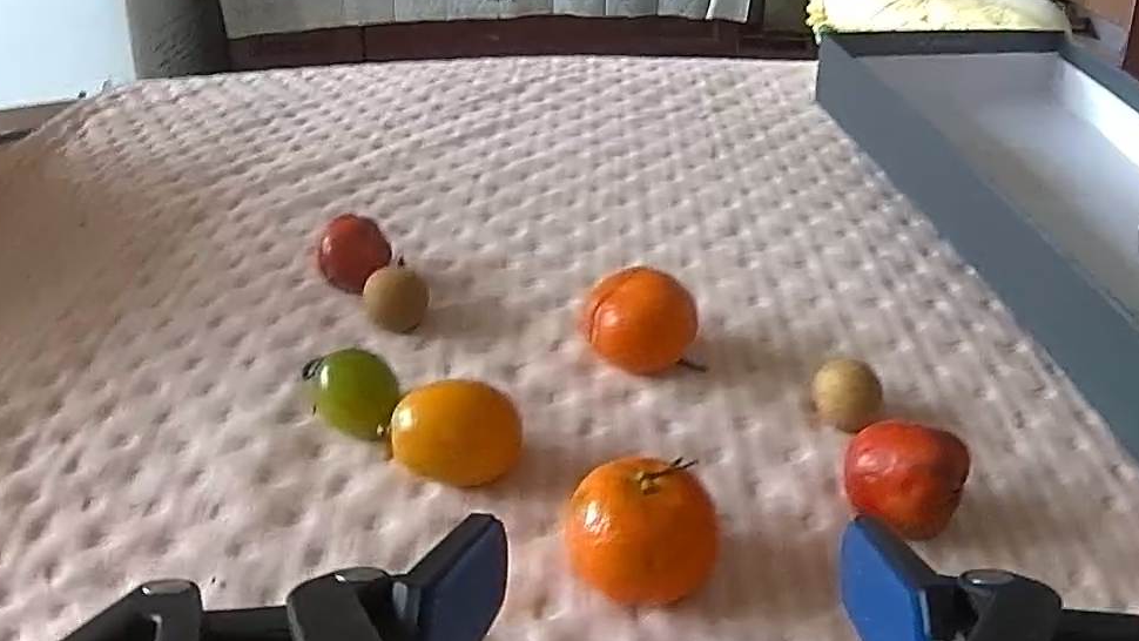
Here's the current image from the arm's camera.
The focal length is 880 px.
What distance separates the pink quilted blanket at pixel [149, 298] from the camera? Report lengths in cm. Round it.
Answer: Depth: 33 centimetres.
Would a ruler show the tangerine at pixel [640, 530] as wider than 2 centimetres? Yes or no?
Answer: yes
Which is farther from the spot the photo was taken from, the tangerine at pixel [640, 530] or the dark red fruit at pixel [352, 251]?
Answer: The dark red fruit, by depth.
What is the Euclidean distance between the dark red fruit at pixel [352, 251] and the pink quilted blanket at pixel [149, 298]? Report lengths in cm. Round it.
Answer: roughly 10 centimetres
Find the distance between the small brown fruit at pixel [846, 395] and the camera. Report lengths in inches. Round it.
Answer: Close to 11 inches.
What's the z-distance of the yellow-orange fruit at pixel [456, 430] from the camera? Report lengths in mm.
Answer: The camera is 248 millimetres from the yellow-orange fruit at pixel [456, 430].
